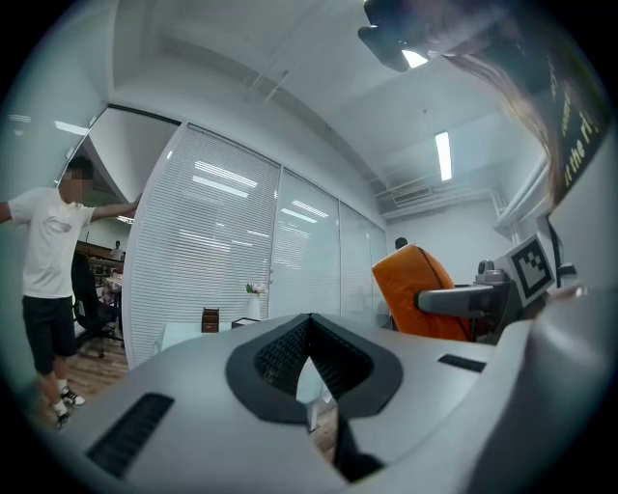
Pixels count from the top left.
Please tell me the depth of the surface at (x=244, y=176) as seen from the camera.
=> around 1.3 m
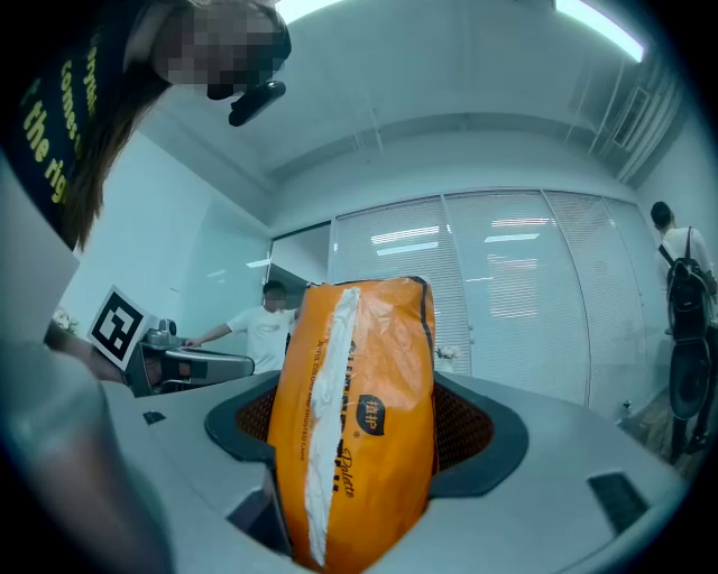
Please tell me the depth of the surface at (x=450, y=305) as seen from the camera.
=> around 1.2 m
